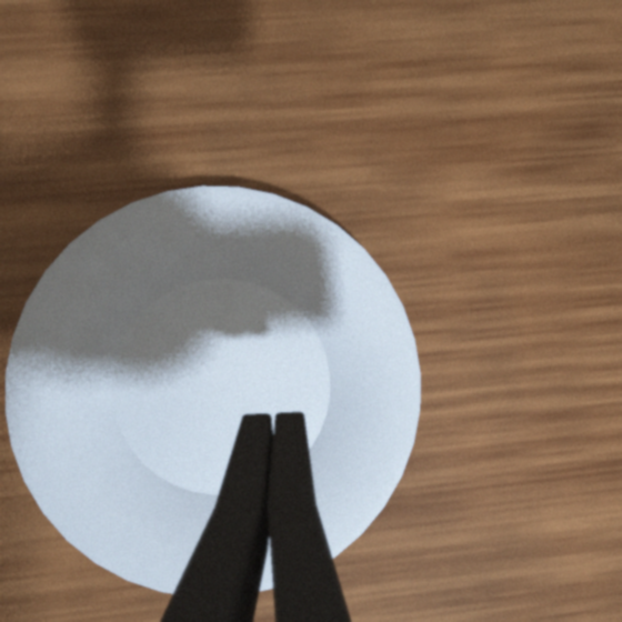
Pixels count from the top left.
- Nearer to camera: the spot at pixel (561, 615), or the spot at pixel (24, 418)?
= spot at pixel (24, 418)
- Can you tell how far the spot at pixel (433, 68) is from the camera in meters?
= 0.175
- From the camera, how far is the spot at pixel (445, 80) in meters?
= 0.175
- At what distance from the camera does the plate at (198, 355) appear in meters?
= 0.165
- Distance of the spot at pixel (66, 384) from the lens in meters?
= 0.156
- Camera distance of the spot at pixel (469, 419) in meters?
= 0.175
